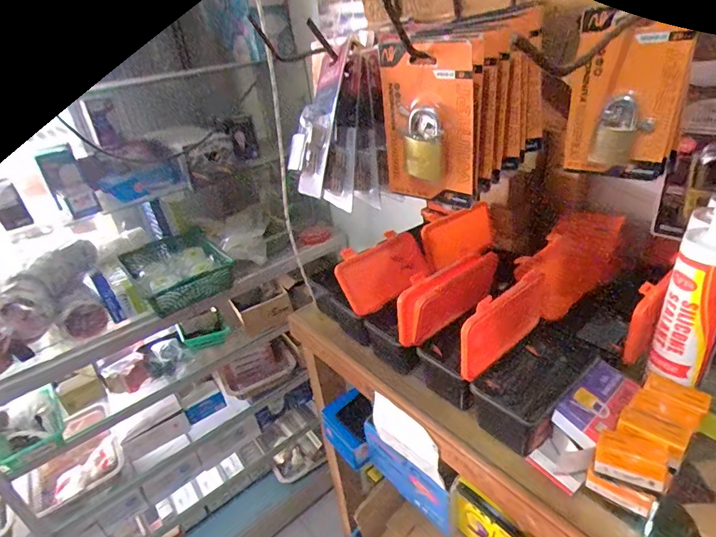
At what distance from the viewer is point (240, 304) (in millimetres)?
1192

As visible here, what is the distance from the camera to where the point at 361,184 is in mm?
329

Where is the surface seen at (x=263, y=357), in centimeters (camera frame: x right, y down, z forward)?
(-29.3, 27.7, 130.5)

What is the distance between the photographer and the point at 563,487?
0.406m

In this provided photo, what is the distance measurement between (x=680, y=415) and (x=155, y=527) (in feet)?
5.141

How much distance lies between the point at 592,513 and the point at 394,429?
238 millimetres

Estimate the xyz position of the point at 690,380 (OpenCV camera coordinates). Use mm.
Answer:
(326, 109, 410)

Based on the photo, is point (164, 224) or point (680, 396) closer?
point (680, 396)

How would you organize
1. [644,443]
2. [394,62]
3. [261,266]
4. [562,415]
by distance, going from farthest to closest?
1. [261,266]
2. [562,415]
3. [644,443]
4. [394,62]

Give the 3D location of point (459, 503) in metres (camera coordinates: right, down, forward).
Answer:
(0.141, 0.329, 0.586)

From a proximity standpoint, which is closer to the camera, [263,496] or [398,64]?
[398,64]

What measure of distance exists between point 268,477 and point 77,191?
1100 millimetres

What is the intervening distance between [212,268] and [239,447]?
0.709 m

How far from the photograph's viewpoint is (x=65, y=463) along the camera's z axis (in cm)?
111.3

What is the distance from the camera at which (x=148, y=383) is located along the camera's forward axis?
3.725ft

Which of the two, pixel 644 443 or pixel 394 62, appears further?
pixel 644 443

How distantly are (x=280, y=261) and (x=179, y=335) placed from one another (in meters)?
0.341

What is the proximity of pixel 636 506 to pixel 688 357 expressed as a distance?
0.146 m

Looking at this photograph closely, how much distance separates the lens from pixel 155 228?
49.32 inches

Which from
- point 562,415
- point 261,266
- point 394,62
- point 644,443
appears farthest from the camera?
point 261,266

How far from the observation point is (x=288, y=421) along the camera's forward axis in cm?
148.1

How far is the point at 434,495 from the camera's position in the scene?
2.033 ft

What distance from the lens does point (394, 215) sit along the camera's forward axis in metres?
1.204
